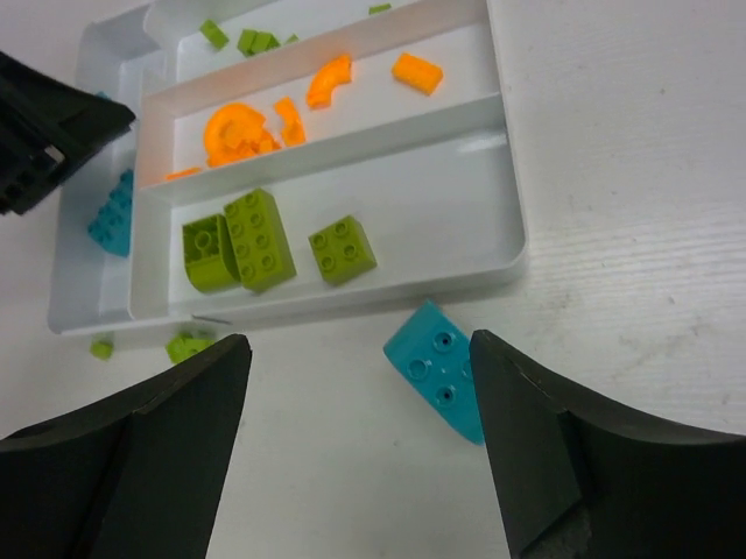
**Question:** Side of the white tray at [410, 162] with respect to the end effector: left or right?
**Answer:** For alignment with the white tray, the direction of travel is right.

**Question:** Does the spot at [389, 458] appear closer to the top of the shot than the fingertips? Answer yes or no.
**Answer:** No.

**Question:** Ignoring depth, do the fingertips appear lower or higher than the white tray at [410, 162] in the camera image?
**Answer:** In the camera image, the fingertips appear lower than the white tray at [410, 162].

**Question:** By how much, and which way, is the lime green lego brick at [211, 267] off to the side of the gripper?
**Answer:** The lateral move that lines the hand up with the lime green lego brick at [211, 267] is 105 mm left.

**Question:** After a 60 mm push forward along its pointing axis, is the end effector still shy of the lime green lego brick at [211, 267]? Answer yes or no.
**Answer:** yes

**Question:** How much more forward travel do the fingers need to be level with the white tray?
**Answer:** The white tray lies ahead of the gripper tips, along the gripper axis, by 171 mm.

